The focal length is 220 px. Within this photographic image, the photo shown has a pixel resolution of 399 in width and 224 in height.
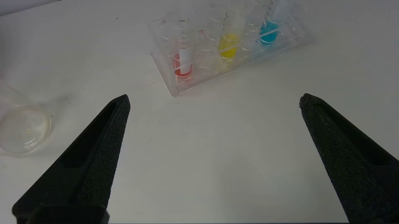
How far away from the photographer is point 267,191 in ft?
0.95

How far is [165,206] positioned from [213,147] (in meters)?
0.10

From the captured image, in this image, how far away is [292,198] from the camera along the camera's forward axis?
0.946 ft

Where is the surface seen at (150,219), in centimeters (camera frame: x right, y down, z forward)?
(-6.0, 13.2, 26.7)

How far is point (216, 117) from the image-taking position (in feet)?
1.06

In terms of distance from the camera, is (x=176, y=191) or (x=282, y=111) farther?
(x=282, y=111)

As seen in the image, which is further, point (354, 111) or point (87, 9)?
point (87, 9)

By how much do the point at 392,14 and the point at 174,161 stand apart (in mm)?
519

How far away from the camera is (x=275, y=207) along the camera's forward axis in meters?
0.28

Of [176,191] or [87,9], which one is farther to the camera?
[87,9]

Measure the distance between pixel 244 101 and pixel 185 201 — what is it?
168 millimetres

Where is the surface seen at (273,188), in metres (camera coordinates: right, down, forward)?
(0.100, 0.103, 0.291)

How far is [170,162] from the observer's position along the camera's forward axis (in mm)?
294

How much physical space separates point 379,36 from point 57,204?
54.4 centimetres

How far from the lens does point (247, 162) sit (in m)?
0.30

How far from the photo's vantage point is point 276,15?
31.2cm

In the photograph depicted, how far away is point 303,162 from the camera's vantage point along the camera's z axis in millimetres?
307
